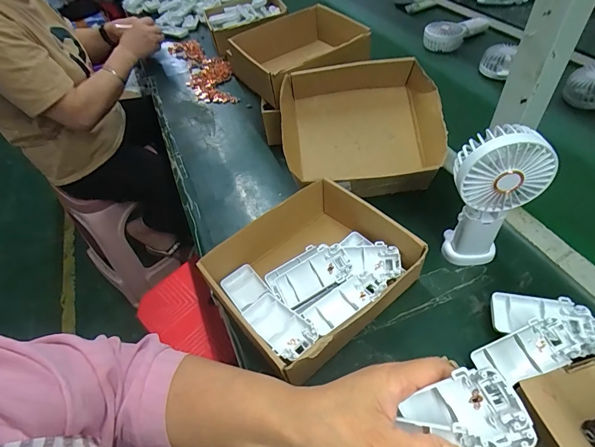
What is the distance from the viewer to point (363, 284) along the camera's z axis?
42.2cm

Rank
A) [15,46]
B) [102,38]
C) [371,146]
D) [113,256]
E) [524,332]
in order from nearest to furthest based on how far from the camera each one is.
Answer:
[524,332] < [371,146] < [15,46] < [102,38] < [113,256]

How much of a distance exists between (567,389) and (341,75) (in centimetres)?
48.9

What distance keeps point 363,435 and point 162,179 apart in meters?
0.983

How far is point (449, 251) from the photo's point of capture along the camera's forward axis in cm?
46.1

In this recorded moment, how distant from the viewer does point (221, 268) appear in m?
0.457

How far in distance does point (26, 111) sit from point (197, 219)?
0.542 metres

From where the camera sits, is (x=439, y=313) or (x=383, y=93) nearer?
(x=439, y=313)

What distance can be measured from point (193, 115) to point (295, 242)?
0.412m

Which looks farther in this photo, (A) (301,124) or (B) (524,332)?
(A) (301,124)

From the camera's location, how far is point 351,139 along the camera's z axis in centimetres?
58.0

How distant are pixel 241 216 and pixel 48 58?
0.618 metres

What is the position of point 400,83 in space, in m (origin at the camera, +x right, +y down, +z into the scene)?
(0.170, -0.232, 0.591)

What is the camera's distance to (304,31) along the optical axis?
0.750m

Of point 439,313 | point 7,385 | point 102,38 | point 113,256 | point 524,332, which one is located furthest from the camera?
point 113,256

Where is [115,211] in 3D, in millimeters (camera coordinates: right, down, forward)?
(-534, -37, 1050)

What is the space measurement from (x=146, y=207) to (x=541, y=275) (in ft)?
3.419

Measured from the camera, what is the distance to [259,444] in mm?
280

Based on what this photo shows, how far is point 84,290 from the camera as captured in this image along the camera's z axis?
1516 mm

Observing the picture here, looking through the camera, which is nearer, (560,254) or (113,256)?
(560,254)

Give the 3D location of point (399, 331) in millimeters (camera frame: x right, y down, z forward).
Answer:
(118, 124, 412)

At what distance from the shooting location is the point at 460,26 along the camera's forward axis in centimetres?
82.5

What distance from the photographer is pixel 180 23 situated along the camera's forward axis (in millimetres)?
1131
